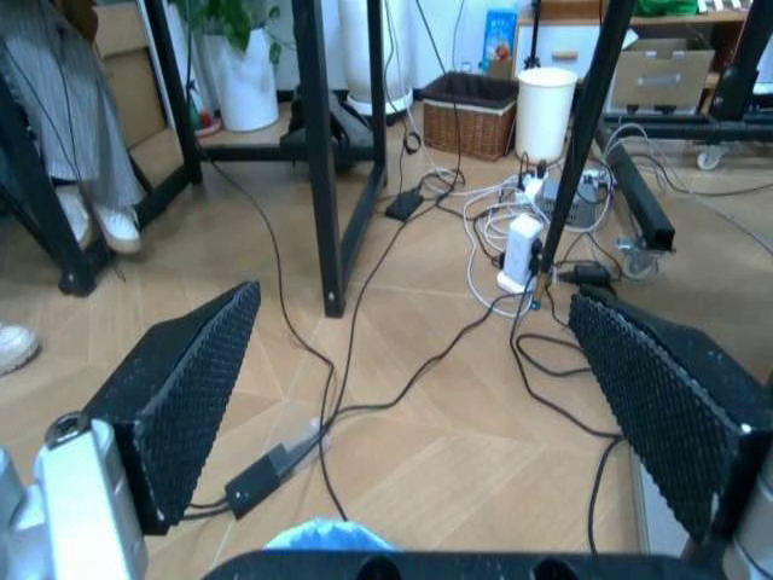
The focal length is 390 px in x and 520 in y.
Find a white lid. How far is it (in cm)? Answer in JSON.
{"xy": [551, 77], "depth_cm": 162.9}
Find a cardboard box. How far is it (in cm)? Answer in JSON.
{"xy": [661, 73], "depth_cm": 170.6}
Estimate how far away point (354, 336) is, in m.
1.067
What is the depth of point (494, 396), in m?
0.906
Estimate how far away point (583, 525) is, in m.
0.704
